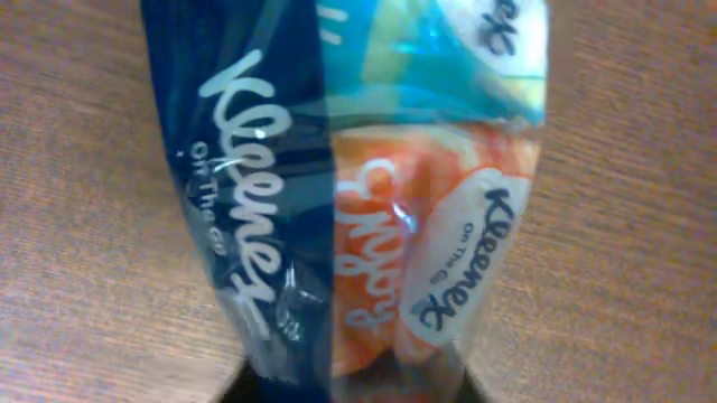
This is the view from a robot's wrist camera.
When you look at this picture and think about how far things are from the camera, which would you say is nearer, the spot at 623,346 or the spot at 100,358? Tell me briefly.
Answer:
The spot at 100,358, by the look of it.
When you look at this picture and think about how far things are from the camera, which would you say is nearer, the spot at 587,349 or the spot at 133,287? Tell me briefly.
Answer:
The spot at 133,287, by the look of it.
Give me the depth of the spot at 522,369. In cm, please. A rough figure will do. Tell me briefly.
Answer:
Somewhere near 14 cm.
How far back from the lens is the spot at 691,85 (cm)? A rough figure will do. Tell me briefly.
Answer:
Looks like 15 cm.
Quick sanity check: the spot at 630,93 more than 7 cm out from the camera? (yes/no)
Answer:
Yes.
